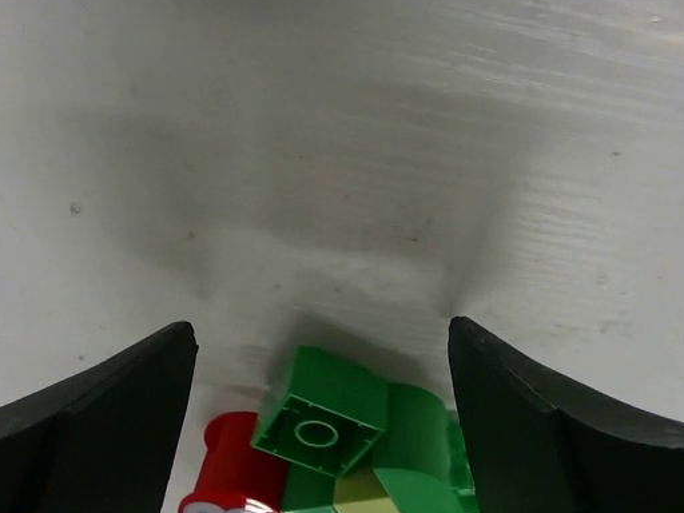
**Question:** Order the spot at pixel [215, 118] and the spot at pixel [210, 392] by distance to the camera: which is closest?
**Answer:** The spot at pixel [215, 118]

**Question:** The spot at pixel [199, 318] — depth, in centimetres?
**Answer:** 16.5 cm

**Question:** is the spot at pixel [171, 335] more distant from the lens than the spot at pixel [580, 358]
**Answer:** No

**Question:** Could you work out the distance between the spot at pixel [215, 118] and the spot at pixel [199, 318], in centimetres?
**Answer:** 6.7 cm

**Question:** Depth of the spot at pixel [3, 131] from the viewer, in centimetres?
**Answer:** 13.2 cm

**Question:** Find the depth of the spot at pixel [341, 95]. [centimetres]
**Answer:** 11.9 cm

